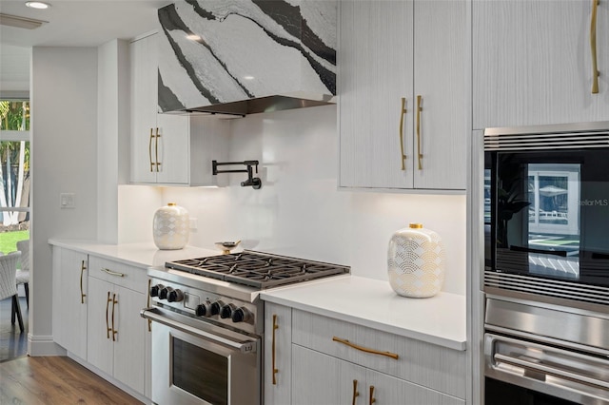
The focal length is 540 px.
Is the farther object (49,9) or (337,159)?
(49,9)

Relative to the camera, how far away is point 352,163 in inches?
95.6

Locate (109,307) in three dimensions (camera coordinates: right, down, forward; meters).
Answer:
(-1.28, 0.69, 3.56)

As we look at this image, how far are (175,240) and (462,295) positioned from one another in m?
2.08

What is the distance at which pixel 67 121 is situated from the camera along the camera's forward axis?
4301mm

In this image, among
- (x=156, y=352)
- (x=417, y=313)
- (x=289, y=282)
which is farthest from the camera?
(x=156, y=352)

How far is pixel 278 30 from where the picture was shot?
8.35 feet

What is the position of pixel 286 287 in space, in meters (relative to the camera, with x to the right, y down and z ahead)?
(-0.08, 0.39, 2.46)

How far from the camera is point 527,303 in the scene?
5.07 feet

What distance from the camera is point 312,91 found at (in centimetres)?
244

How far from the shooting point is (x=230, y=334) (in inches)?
97.0

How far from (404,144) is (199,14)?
4.91 feet

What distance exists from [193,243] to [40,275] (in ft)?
4.42

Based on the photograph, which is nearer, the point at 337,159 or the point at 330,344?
the point at 330,344

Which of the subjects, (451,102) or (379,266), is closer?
(451,102)

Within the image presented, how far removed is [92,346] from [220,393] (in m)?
1.63

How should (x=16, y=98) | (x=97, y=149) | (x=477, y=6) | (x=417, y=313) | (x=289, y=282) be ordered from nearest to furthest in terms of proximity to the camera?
(x=477, y=6), (x=417, y=313), (x=289, y=282), (x=97, y=149), (x=16, y=98)

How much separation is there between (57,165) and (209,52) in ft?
6.75

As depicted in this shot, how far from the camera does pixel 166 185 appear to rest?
12.1ft

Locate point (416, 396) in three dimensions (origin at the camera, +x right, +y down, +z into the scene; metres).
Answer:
(0.38, 0.66, 1.83)

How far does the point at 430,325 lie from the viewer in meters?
1.87

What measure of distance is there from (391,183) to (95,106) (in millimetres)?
2978

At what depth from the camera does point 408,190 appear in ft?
7.29
